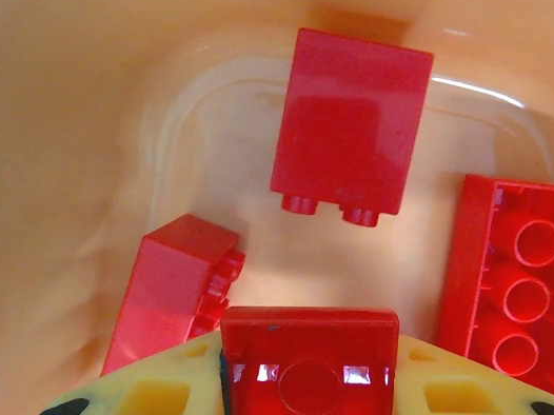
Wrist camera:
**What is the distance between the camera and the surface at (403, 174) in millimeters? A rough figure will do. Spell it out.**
ninety-seven millimetres

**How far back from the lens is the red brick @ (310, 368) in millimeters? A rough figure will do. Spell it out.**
sixty-nine millimetres

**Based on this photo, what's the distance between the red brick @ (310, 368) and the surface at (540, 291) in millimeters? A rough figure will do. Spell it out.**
seventy-eight millimetres

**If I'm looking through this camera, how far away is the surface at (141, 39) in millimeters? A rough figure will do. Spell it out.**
one hundred six millimetres

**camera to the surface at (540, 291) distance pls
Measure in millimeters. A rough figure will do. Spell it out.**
one hundred nine millimetres

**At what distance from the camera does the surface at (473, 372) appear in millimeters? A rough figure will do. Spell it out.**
sixty-eight millimetres

